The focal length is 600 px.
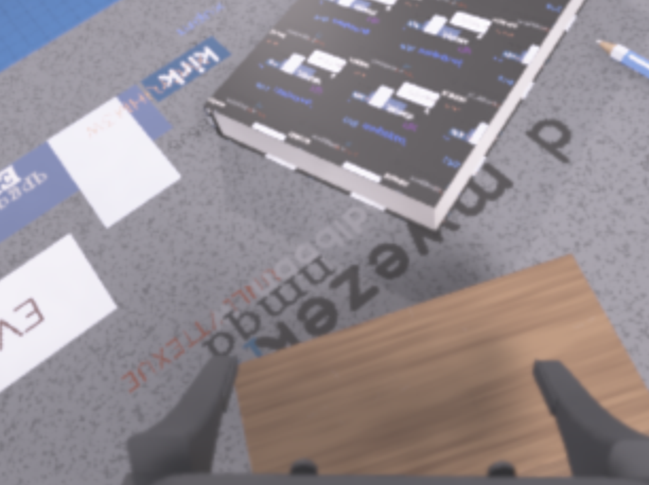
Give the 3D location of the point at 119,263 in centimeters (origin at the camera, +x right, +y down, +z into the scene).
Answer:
(-9.7, 1.0, 29.3)

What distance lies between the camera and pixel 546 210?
26.4cm

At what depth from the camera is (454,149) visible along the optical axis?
0.26 meters

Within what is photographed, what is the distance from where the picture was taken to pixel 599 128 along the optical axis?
0.28 m

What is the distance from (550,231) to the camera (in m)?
0.26

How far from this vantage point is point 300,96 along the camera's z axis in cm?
29.2

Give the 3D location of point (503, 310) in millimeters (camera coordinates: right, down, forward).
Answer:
(54, 20, 177)

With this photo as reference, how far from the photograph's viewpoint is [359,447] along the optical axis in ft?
0.54

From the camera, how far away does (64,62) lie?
1.229 ft

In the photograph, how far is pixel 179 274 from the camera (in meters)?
0.28

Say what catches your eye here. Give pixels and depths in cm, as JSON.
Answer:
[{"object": "block", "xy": [442, 384], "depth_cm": 16.9}, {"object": "book", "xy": [412, 51], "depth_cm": 29.3}]
